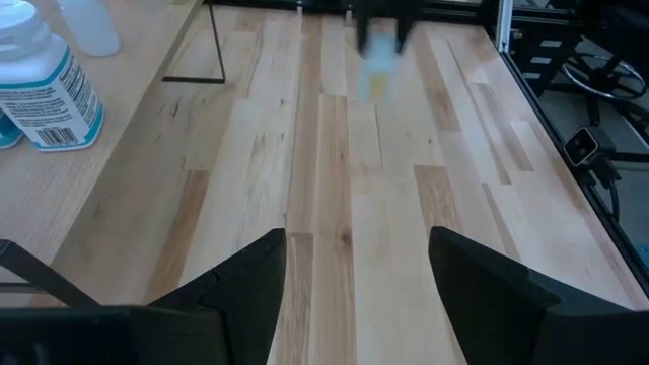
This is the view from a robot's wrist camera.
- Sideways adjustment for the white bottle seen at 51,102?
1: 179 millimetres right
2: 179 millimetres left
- 2
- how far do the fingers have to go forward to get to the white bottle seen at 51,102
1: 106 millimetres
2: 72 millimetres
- 1
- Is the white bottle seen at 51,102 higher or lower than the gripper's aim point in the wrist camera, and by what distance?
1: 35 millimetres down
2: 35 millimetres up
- 2
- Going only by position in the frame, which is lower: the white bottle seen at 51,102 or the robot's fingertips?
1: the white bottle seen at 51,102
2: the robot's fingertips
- 2
